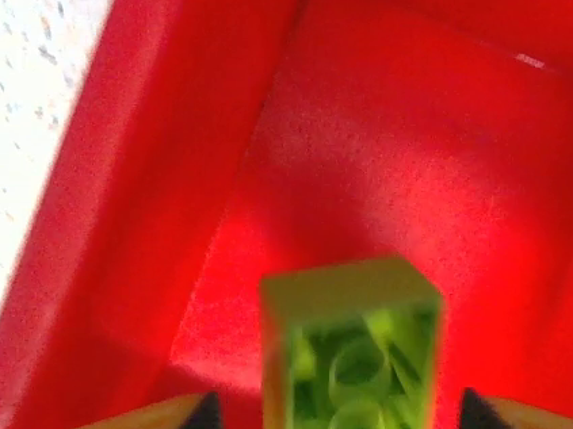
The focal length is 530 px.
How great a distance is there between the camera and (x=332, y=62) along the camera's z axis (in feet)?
0.473

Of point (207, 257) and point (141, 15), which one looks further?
point (207, 257)

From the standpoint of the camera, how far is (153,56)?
2.97 inches

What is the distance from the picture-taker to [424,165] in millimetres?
144

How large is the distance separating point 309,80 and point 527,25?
0.187 ft

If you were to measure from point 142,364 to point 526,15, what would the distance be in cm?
12.6

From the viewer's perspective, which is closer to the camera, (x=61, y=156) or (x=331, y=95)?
(x=61, y=156)

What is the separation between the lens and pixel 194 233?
0.436 feet

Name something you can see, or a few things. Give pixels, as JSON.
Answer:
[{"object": "lime green brick", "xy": [348, 393]}]

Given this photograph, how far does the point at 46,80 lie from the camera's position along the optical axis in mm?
153

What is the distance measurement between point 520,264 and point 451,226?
0.073 ft

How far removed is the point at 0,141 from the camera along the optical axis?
0.154 m

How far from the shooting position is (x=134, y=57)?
75 mm

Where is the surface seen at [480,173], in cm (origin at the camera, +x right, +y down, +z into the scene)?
(5.4, -1.1, 14.2)

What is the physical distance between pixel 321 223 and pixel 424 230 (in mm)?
29

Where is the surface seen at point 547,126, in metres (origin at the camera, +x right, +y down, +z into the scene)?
(0.072, -0.024, 0.140)

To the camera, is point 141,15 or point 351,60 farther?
point 351,60

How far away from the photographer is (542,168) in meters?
0.141
